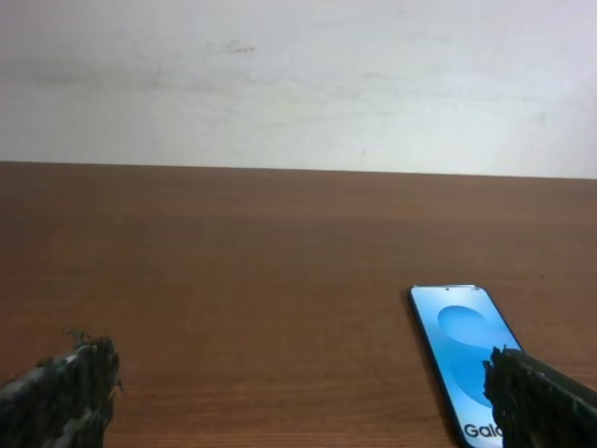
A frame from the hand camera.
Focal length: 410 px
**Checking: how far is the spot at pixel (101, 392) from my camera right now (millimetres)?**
93 mm

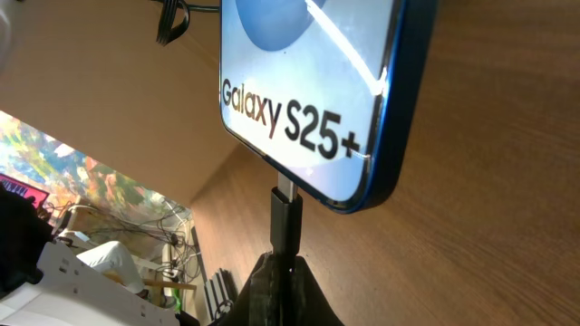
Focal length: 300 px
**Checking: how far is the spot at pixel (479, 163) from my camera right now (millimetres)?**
391 mm

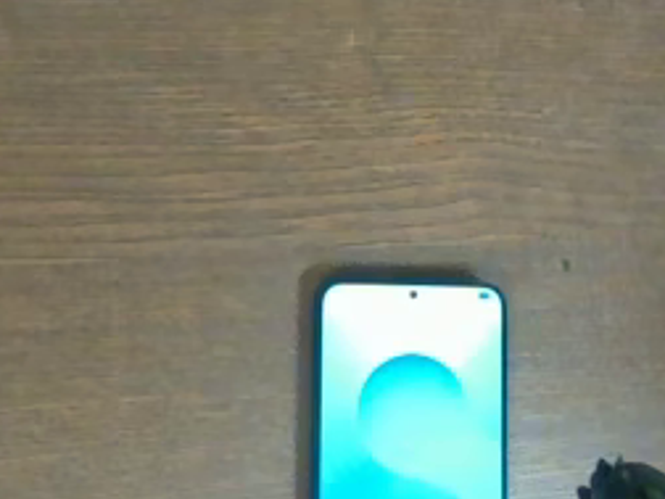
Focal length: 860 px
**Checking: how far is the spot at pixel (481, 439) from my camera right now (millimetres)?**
348 mm

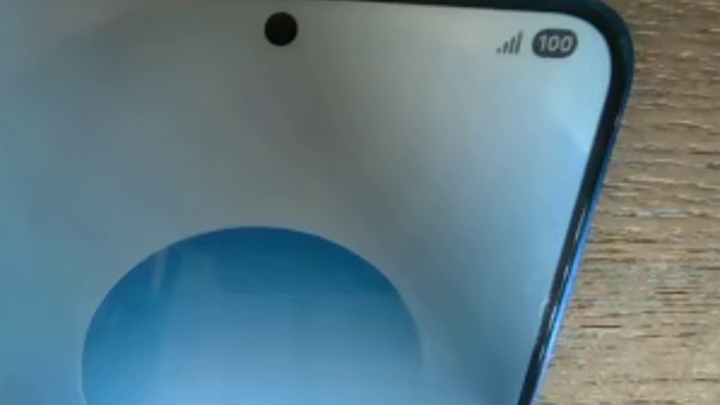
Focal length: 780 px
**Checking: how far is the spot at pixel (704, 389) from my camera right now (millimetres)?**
124 mm

